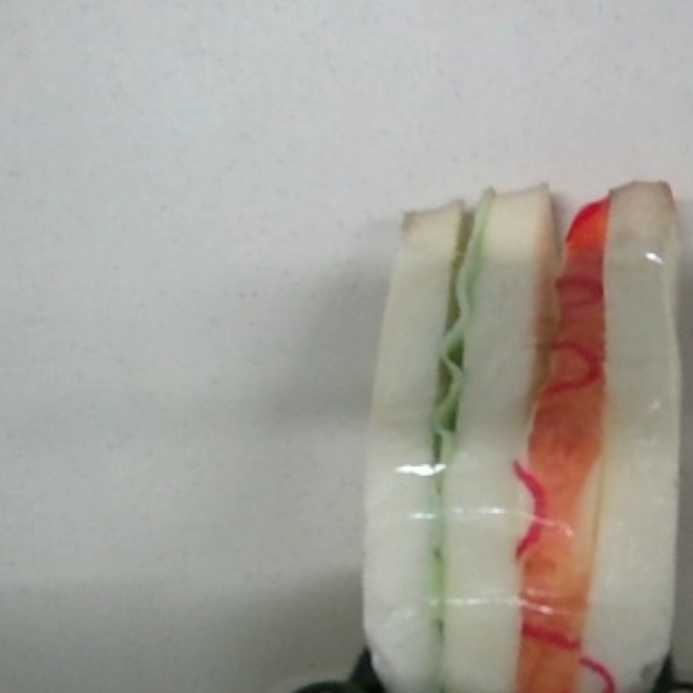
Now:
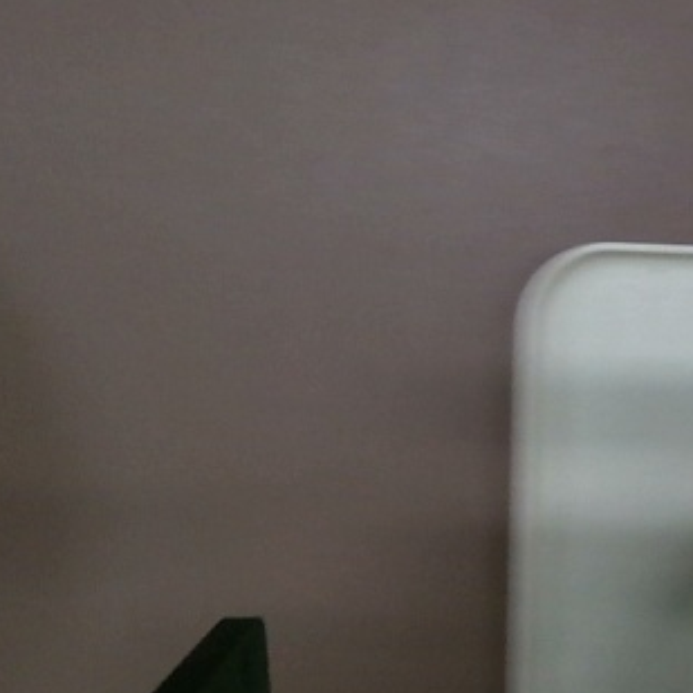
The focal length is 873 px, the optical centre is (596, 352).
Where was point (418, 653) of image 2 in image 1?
out of view
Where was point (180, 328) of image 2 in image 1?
out of view
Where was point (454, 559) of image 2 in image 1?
out of view
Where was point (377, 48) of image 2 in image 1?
out of view
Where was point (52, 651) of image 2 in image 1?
out of view
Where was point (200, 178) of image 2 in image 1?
out of view
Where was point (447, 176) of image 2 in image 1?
out of view
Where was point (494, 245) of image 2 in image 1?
out of view
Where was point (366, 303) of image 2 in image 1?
out of view
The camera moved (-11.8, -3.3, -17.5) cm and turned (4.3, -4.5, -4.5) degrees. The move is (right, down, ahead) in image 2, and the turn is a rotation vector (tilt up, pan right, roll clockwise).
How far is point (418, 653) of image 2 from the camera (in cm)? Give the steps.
In image 1: out of view, so can't triangulate
Depth ≈ 37.2 cm
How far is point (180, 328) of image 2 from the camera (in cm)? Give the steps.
In image 1: out of view, so can't triangulate
Depth ≈ 35.8 cm
